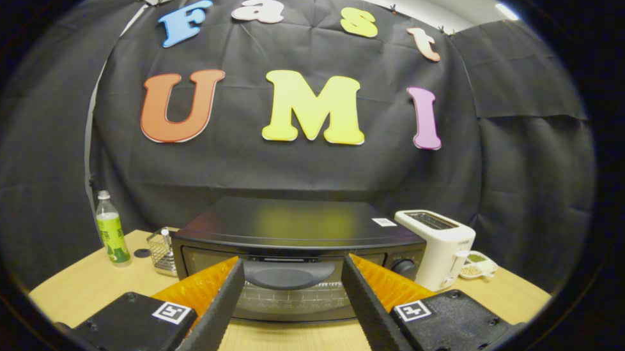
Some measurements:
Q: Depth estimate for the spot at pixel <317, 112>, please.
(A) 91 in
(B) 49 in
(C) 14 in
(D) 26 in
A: D
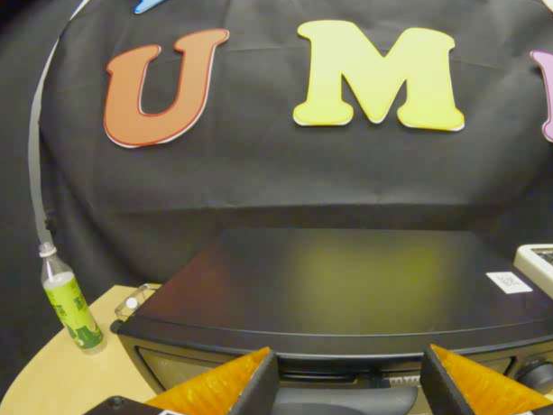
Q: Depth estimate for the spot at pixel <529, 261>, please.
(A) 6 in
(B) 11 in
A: B
